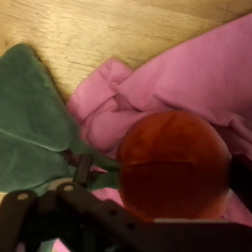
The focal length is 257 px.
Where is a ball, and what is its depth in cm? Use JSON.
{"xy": [176, 147], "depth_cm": 15.2}
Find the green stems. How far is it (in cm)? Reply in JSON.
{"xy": [102, 158], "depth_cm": 17.4}
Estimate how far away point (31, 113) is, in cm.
18.8
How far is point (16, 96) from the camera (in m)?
0.187
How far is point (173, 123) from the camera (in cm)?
15.8
